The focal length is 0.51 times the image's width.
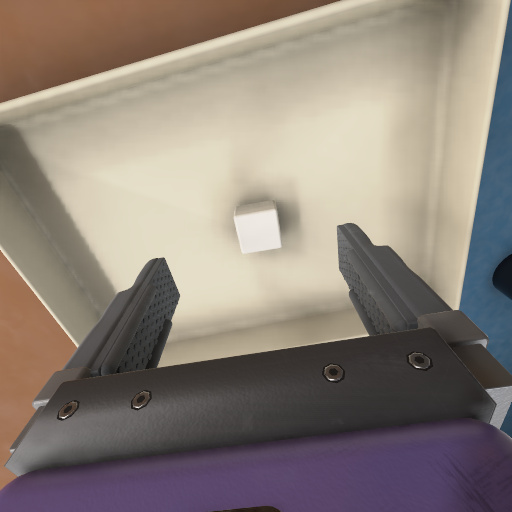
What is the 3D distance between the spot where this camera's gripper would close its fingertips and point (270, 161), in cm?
7.6

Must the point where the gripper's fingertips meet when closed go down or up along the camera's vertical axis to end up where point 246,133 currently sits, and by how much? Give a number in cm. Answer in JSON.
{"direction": "up", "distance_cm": 8.4}

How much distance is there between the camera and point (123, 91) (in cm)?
16.2

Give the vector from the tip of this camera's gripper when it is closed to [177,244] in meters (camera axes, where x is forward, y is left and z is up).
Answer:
(0.061, 0.061, 0.013)

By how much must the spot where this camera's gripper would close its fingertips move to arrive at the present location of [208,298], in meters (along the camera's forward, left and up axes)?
(0.087, 0.041, -0.034)

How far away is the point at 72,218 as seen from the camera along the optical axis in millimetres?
202

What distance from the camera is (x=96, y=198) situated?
19.5 centimetres

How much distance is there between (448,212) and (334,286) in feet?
0.33

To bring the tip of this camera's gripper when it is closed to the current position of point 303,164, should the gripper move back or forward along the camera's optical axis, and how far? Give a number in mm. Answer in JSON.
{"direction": "forward", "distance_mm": 32}

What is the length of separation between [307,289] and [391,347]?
0.584 feet

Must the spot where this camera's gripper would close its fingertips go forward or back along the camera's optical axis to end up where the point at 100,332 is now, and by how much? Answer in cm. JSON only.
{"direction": "back", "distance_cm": 5.3}

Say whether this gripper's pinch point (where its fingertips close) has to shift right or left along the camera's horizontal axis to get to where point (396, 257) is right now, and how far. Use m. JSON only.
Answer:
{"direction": "right", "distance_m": 0.057}

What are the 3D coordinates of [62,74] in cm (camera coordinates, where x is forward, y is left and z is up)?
(16.2, 11.6, 10.9)

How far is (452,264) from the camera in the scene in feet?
0.64

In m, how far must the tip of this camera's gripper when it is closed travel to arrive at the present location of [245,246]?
0.04

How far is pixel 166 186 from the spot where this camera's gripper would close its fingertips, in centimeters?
9.0

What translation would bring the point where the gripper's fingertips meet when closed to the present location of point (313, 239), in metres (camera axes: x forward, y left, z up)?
(0.060, -0.047, 0.017)

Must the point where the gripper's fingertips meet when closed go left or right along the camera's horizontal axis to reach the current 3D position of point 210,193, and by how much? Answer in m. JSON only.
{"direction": "left", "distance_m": 0.031}

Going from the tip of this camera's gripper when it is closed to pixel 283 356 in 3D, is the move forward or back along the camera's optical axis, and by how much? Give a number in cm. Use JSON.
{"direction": "back", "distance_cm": 9.0}

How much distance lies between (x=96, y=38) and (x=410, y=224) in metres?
0.24
